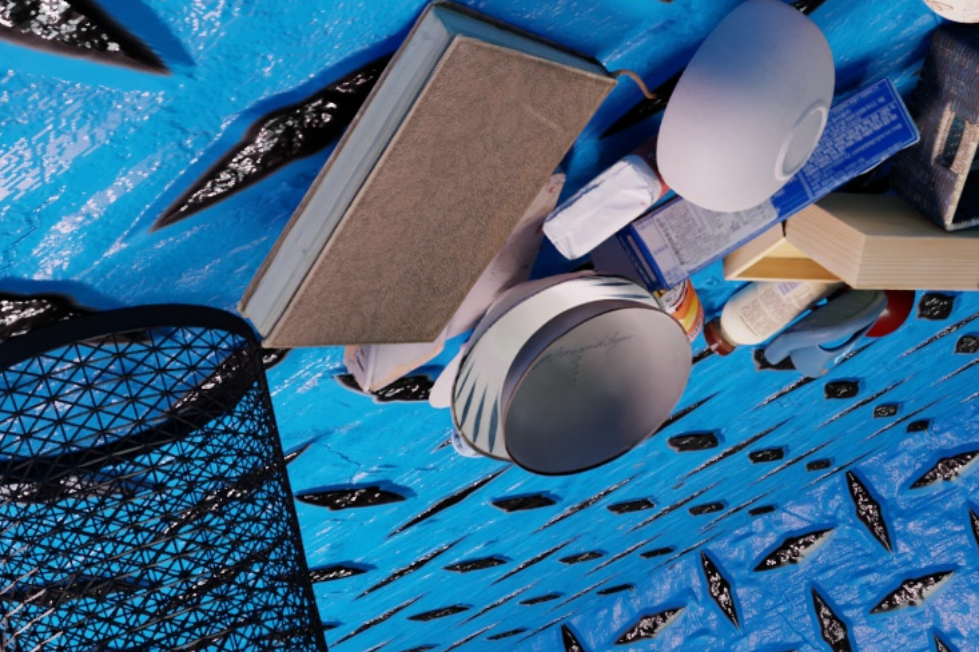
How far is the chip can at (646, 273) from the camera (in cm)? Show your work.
Edge pixels: (593, 249), (702, 328)
Physical span parallel to the image plane: about 11.2 cm
Span in pixels = sqrt((702 - 593)^2 + (328 - 249)^2) = 135 px
Focal length: about 1230 px
Depth = focal length * physical span / span in pixels = 1230 * 11.2 / 135 = 102.0 cm
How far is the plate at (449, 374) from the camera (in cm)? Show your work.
Edge pixels: (431, 406), (583, 269)
Physical span parallel to the image plane: about 16.9 cm
Span in pixels = sqrt((583 - 431)^2 + (406 - 269)^2) = 205 px
Depth = focal length * physical span / span in pixels = 1230 * 16.9 / 205 = 101.4 cm
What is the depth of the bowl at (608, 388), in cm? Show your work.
Edge pixels: (506, 380), (687, 380)
Physical span parallel to the image plane: about 12.7 cm
Span in pixels = 687 - 506 = 181 px
Depth = focal length * physical span / span in pixels = 1230 * 12.7 / 181 = 86.3 cm
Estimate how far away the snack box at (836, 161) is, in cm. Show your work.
Edge pixels: (603, 273), (900, 95)
Physical span parallel to the image plane: about 24.9 cm
Span in pixels = sqrt((900 - 603)^2 + (273 - 95)^2) = 346 px
Depth = focal length * physical span / span in pixels = 1230 * 24.9 / 346 = 88.5 cm
